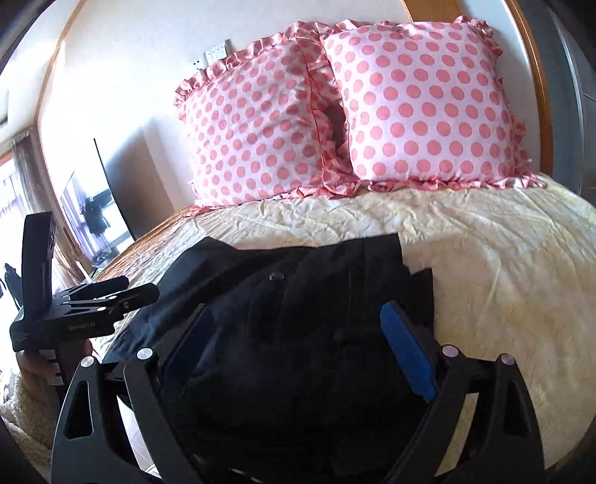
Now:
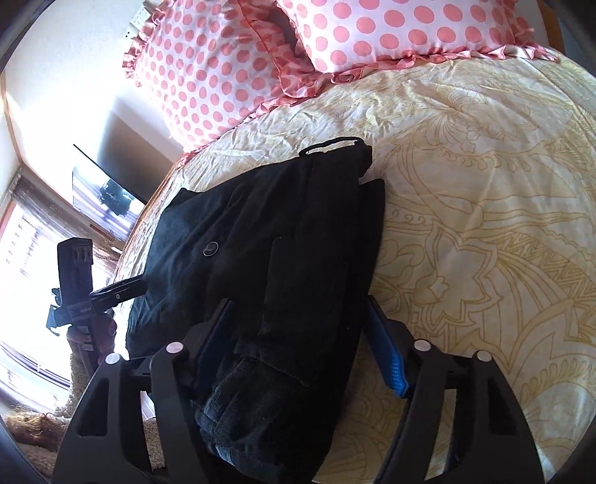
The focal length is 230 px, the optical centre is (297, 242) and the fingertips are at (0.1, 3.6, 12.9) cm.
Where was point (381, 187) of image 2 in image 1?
[430, 274]
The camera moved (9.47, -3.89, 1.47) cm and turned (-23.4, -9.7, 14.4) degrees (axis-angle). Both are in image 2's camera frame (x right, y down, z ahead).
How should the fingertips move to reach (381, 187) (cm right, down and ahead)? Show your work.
Same point in image 1: (430, 274)
Lens distortion: too large to triangulate
Depth by eye ≈ 14.1 cm
Right of the camera ≈ 5.5 cm
Down from the camera ≈ -3.6 cm
Offset = (right, down, depth) − fingertips = (5.5, -3.6, 14.1) − (0.1, 3.6, 12.9) = (5.4, -7.2, 1.2) cm
Between the fingers? no
